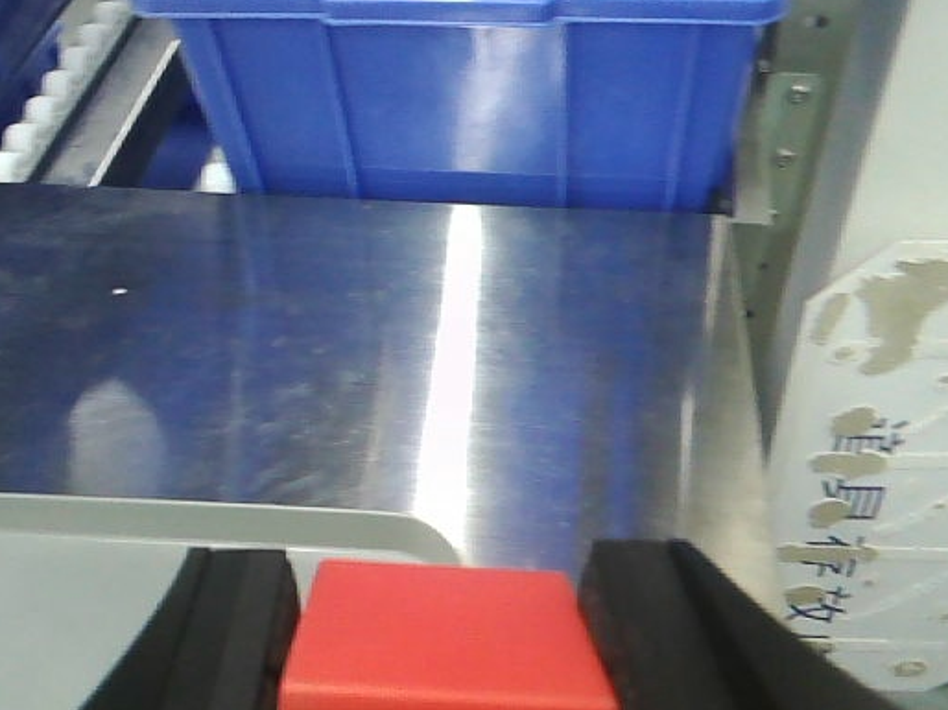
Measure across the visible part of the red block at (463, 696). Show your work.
True size ~ 3.3 cm
Edges: (279, 696), (615, 696)
Size in the image = 615 - 279 = 336 px
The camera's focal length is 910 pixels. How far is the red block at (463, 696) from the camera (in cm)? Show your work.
Depth = focal length * true size / size in the image = 910 * 3.3 / 336 = 8.9 cm
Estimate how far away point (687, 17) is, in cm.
45.3
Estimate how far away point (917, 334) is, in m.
0.813
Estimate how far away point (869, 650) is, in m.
1.167
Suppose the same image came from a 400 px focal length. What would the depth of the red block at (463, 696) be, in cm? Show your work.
Depth = focal length * true size / size in the image = 400 * 3.3 / 336 = 3.9 cm
